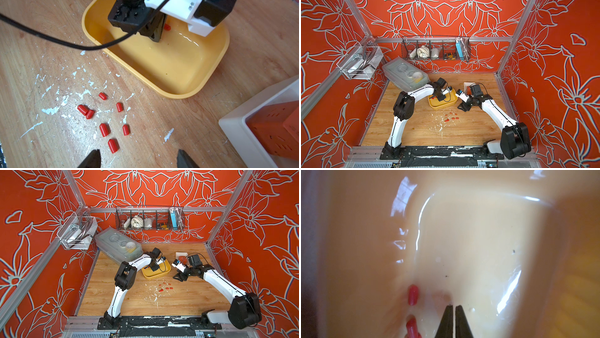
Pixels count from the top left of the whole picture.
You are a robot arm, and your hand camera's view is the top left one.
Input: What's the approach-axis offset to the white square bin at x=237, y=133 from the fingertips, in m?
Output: 0.068 meters
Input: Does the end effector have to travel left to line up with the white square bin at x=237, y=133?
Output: no
